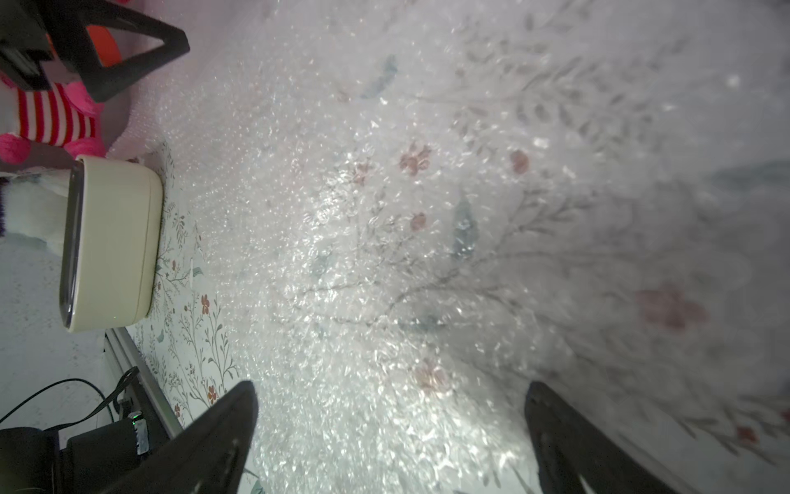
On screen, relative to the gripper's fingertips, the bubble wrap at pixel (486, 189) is higher.
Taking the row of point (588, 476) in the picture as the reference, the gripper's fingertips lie above it.
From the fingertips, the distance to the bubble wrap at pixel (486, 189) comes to 0.08 m.
